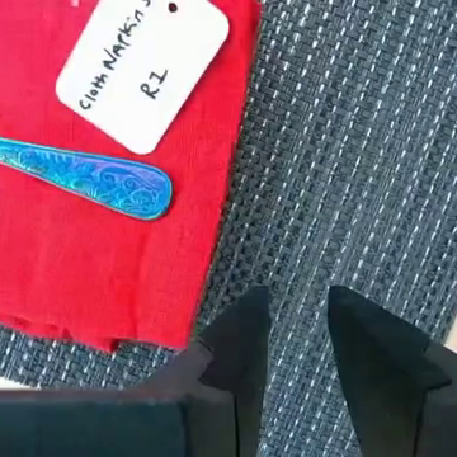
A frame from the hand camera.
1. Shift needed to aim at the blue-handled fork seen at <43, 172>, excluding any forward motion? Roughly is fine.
You'd go 8 centimeters to the left and 3 centimeters up.
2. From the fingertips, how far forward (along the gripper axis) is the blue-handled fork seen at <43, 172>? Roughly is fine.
Looks like 3 centimeters.
